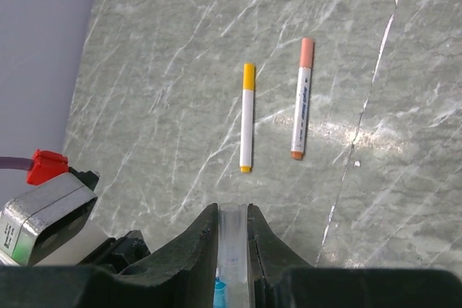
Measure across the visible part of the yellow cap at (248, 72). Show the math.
Actual size ~ 3.0 cm
Opposite edges: (248, 89), (249, 63)
Size in pixels = sqrt((249 - 248)**2 + (89 - 63)**2) = 26 px
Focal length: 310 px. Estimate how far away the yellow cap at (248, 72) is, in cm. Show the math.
Distance from the camera = focal length * actual size / size in pixels = 310 * 3.0 / 26 = 35.8 cm
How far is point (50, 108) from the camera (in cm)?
56.4
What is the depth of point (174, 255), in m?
0.087
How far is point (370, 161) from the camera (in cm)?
28.5
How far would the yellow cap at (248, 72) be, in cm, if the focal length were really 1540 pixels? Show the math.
Distance from the camera = focal length * actual size / size in pixels = 1540 * 3.0 / 26 = 177.7 cm
